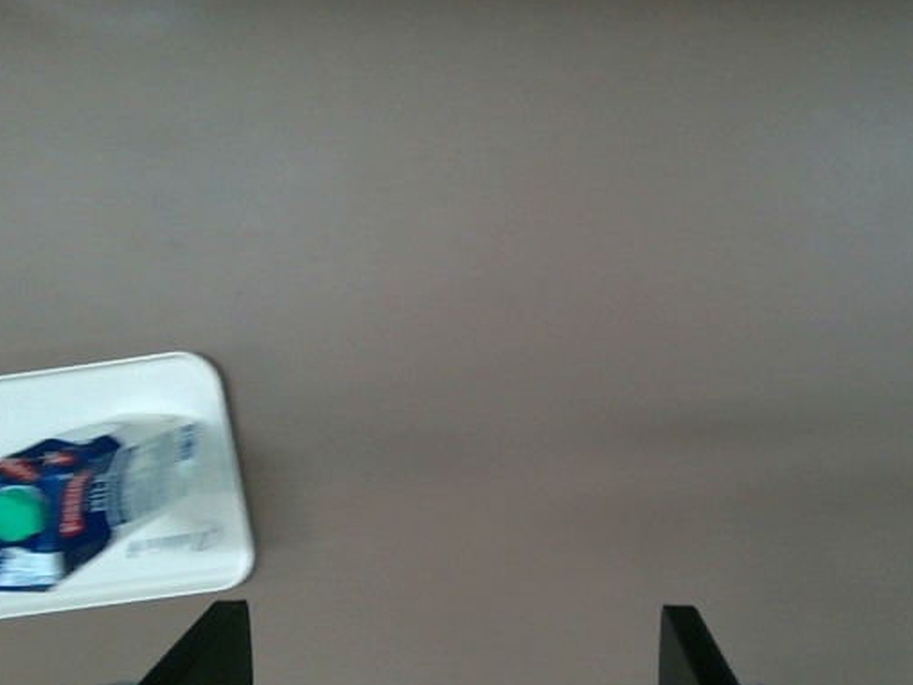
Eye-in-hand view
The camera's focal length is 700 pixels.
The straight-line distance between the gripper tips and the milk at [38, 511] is 395 mm.
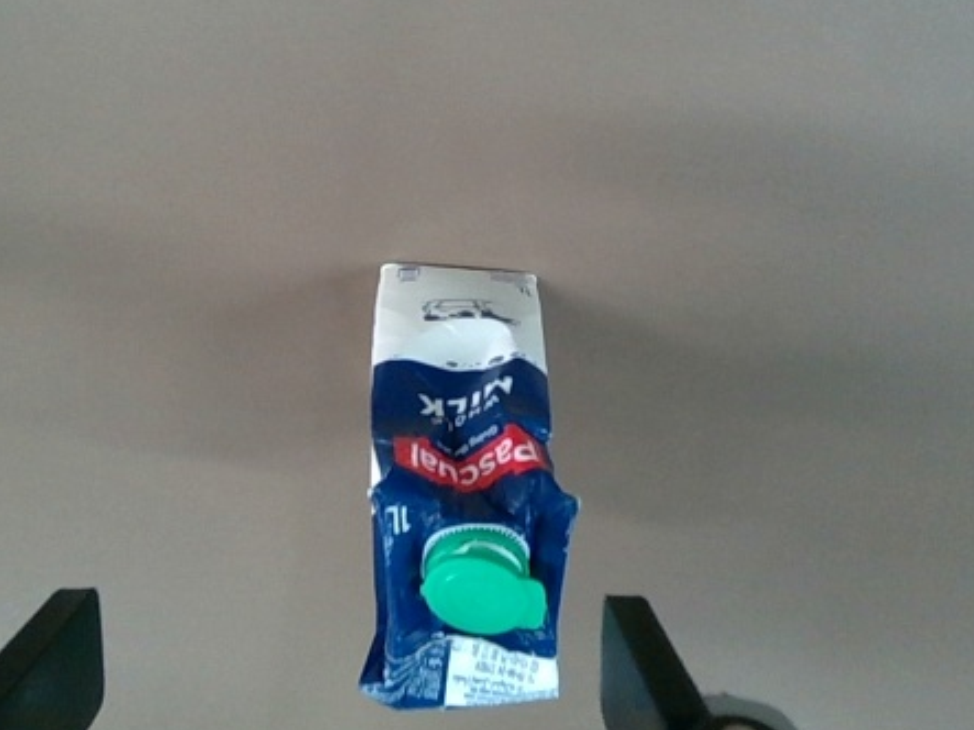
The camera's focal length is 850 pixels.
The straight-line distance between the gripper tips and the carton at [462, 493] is 94 mm.
